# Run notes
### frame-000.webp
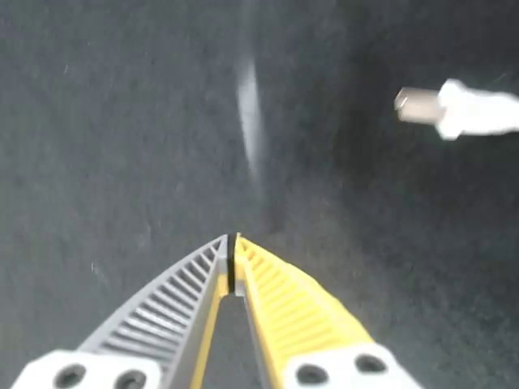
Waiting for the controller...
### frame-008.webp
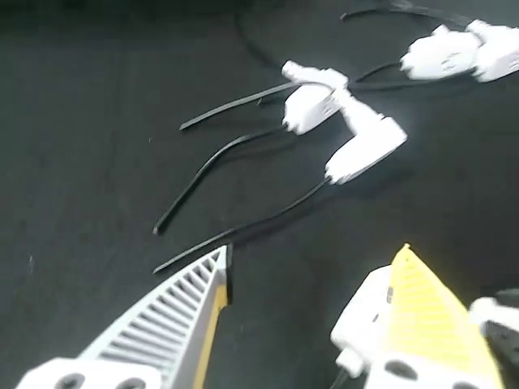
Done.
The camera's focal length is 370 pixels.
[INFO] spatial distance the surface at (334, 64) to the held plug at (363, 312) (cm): 22
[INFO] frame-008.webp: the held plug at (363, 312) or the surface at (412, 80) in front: held plug at (363, 312)
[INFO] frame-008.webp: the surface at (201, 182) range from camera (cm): 26
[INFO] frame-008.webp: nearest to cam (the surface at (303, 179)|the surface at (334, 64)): surface at (303, 179)
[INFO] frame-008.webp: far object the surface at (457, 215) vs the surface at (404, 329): surface at (457, 215)
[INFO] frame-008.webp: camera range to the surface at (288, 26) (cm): 36
